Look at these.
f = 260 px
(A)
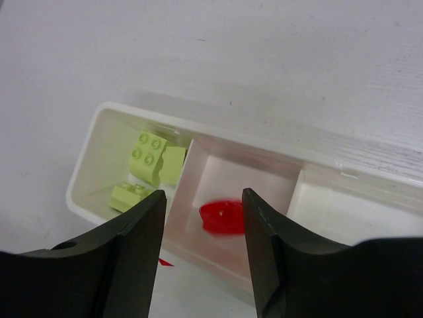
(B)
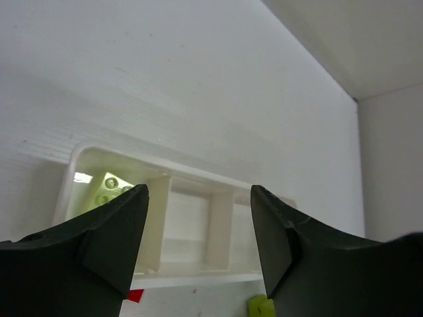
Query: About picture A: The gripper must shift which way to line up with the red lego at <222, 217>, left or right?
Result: right
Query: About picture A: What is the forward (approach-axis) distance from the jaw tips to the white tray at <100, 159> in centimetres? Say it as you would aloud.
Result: seven centimetres
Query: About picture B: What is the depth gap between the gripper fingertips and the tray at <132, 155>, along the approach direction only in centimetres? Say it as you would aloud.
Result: five centimetres
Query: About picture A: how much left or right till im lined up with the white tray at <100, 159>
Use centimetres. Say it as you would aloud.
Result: ten centimetres to the left
